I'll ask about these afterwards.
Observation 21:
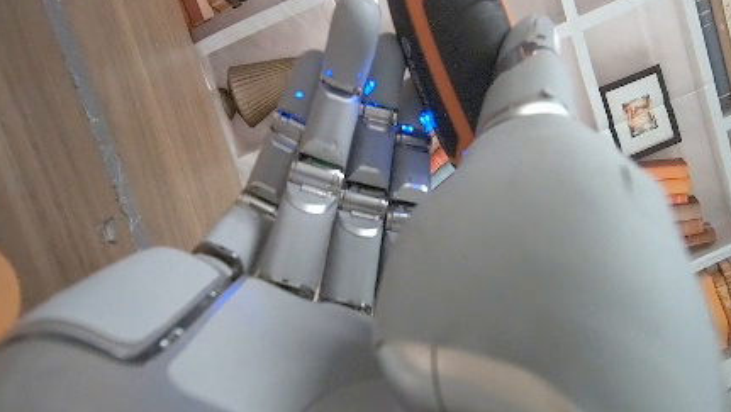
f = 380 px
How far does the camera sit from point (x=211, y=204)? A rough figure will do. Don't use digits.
Fifteen inches.
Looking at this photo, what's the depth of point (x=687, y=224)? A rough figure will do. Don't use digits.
Twenty-two inches.
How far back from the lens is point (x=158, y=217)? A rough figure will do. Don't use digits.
Eleven inches.
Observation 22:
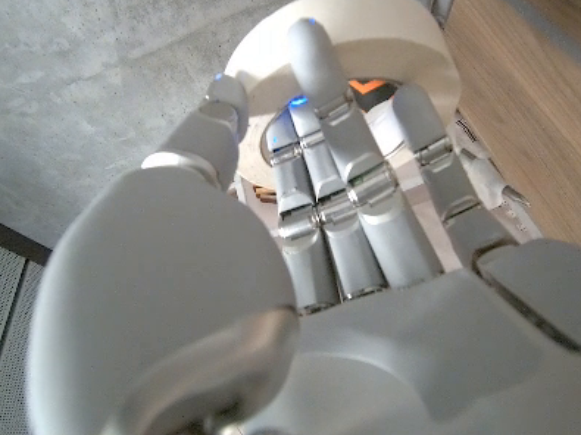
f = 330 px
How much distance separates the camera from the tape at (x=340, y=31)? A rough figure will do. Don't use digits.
Five inches.
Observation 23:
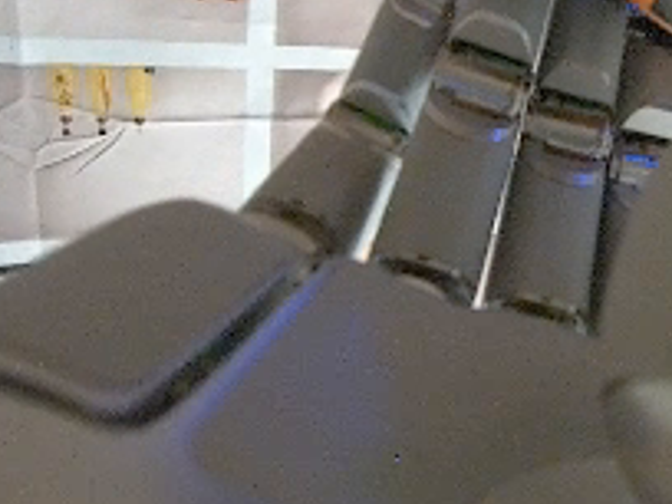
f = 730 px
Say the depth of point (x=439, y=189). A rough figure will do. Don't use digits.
Four inches.
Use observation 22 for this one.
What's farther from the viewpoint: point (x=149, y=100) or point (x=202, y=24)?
Point (x=149, y=100).
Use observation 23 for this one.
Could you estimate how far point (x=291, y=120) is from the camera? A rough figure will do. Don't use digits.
Twenty-three inches.
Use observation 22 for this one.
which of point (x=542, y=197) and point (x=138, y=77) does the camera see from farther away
Point (x=138, y=77).
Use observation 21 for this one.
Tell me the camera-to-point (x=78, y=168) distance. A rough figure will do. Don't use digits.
Eight inches.
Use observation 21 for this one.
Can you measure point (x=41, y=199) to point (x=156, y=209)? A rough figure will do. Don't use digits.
Four inches.
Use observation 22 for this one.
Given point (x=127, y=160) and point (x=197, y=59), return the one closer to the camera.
Point (x=197, y=59).
